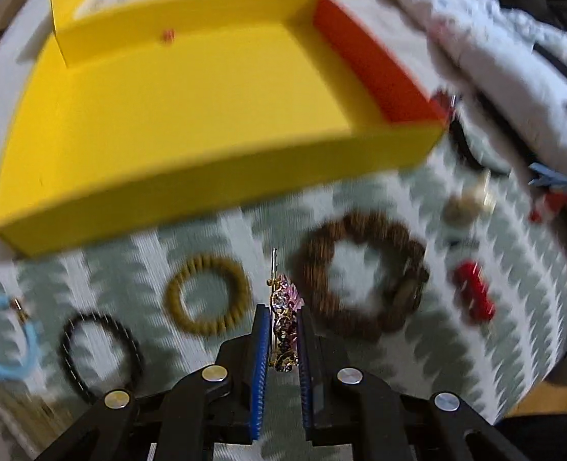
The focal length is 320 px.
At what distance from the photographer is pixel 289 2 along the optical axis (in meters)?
0.31

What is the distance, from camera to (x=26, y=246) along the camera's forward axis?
161 mm

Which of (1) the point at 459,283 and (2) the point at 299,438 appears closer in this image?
(2) the point at 299,438

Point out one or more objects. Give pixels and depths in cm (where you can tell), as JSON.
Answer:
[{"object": "light-blue hoop", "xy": [6, 338]}, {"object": "black bracelet", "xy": [98, 358]}, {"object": "big brown bead bracelet", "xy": [361, 281]}, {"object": "gold-and-pink jewelled brooch", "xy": [283, 327], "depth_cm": 11.8}, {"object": "olive bead bracelet", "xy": [208, 294]}, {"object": "yellow box", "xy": [195, 210], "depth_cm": 20.8}]

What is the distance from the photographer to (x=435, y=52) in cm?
36.9

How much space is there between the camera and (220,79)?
0.892 ft

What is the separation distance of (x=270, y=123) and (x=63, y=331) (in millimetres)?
227

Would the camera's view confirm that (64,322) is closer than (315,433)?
No

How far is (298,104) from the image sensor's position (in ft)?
0.87

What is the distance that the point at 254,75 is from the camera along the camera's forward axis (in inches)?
10.98

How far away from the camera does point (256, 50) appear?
30.0cm

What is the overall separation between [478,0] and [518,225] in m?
0.52

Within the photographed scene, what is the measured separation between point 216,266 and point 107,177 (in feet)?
0.37

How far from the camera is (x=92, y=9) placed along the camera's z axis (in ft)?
0.85

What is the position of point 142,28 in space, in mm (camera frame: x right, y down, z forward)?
(-157, -228, 277)

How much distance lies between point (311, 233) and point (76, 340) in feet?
0.61

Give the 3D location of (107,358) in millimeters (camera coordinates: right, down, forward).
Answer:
(-119, 85, 176)
